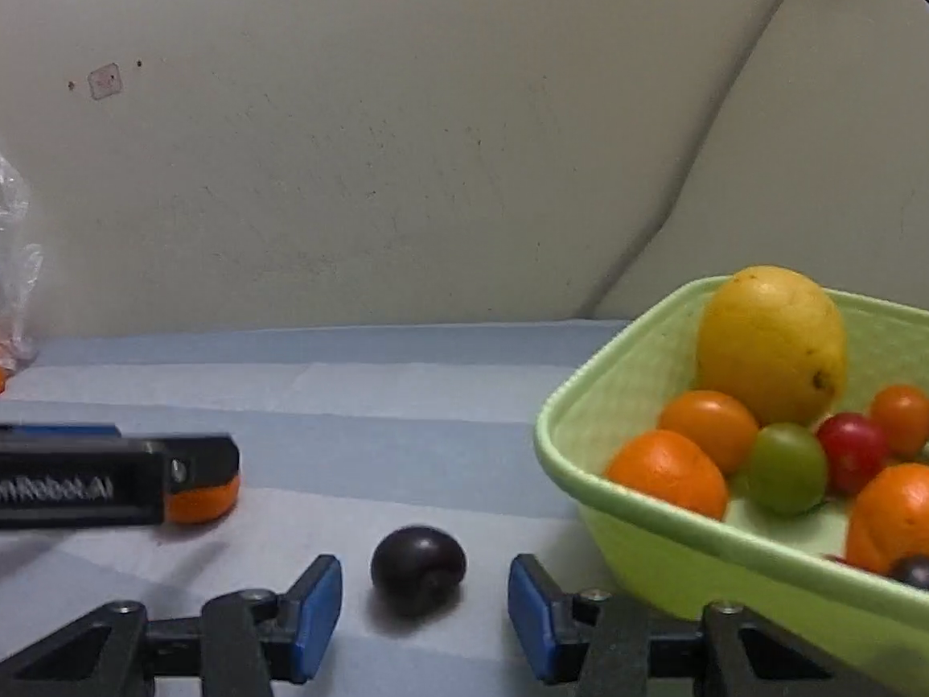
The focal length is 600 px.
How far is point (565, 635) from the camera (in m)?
0.094
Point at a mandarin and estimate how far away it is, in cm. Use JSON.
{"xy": [202, 505], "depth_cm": 22.0}
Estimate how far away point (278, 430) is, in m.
0.286
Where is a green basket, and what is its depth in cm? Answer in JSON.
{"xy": [719, 577], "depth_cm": 11.9}
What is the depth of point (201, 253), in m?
0.414
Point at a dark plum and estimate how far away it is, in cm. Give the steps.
Pixel: (417, 567)
Opposite edges: (379, 593), (459, 545)
Size in pixels = √((459 - 379)² + (593 - 545)²) = 93 px
True size ≈ 2.7 cm
Distance from the camera = focal length · true size / size in pixels = 600 · 2.7 / 93 = 17.4 cm
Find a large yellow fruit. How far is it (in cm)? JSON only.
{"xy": [770, 344], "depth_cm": 17.9}
